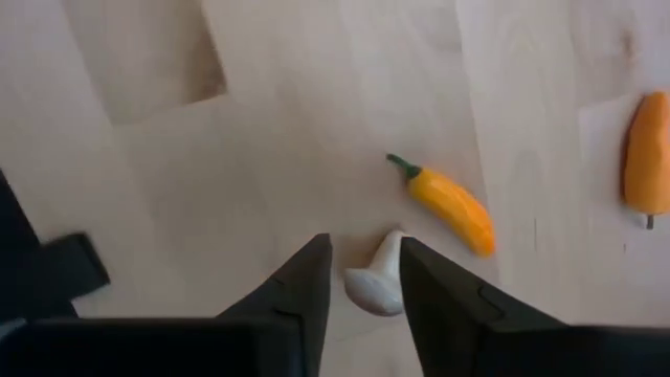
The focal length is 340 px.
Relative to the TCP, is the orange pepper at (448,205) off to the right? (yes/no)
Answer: Yes
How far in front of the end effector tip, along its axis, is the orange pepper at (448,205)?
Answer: 0.033 metres
